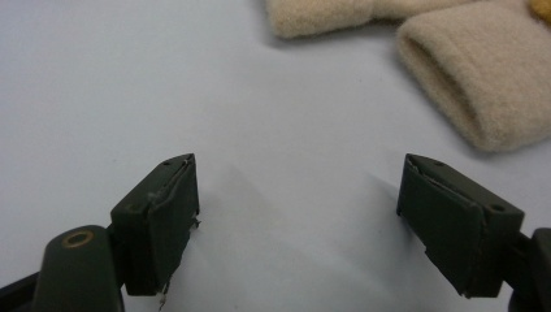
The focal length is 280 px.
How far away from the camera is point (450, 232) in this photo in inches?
2.74

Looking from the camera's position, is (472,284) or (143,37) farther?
(143,37)

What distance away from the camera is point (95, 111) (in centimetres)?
13.2

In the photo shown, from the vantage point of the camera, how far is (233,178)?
0.379 ft

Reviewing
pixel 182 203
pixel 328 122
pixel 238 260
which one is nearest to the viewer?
pixel 182 203

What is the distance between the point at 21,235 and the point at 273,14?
0.472 feet

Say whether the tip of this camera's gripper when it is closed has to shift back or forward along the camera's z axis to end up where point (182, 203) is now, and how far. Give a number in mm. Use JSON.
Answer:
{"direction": "back", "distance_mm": 33}

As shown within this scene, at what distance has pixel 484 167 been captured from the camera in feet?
0.384

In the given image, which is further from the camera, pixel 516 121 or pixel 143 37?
pixel 143 37

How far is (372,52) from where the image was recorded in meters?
0.150

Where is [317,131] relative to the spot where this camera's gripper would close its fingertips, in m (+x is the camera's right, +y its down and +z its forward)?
(0.010, -0.017, 0.013)

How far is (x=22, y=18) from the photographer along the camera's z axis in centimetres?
16.3

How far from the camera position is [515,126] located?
0.106 m

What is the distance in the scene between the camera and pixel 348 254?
0.332ft

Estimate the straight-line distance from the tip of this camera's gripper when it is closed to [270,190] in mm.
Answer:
13

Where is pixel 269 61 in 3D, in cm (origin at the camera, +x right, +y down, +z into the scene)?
(-0.3, -4.9, 14.7)

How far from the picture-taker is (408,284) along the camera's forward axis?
9.7 centimetres

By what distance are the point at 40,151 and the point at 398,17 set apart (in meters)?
0.182

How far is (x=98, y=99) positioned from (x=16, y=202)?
0.054 metres

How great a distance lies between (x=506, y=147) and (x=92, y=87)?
186 millimetres

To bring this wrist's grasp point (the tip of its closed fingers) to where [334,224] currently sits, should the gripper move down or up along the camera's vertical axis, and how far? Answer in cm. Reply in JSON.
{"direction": "down", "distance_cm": 1.9}

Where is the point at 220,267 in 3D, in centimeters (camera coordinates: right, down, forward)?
(-1.9, 3.9, 9.9)

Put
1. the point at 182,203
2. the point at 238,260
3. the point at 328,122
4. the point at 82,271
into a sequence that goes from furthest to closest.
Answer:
the point at 328,122 > the point at 238,260 > the point at 182,203 > the point at 82,271

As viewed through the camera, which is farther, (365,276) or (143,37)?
(143,37)

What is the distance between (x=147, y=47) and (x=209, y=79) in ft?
0.144

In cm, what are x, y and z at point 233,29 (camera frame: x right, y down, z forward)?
(-2.4, -7.2, 16.0)

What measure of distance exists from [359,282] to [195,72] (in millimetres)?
120
